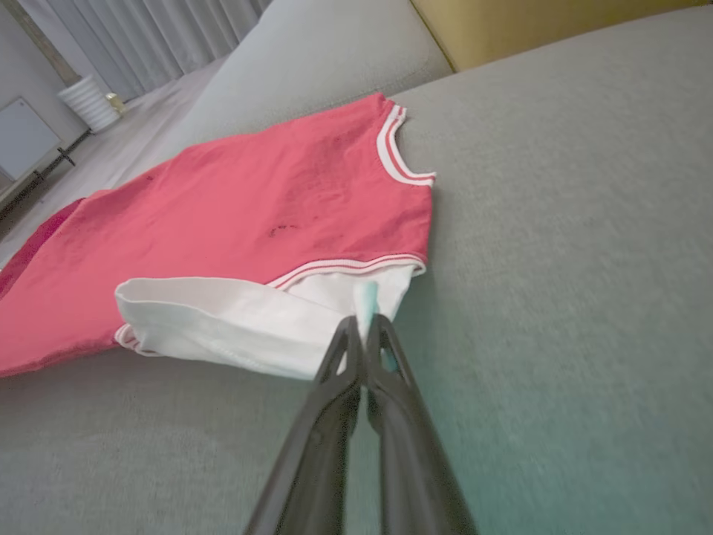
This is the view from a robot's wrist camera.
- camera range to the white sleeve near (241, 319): 14.7 cm
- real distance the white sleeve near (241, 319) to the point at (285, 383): 6.2 cm
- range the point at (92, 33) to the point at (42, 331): 436.8 cm
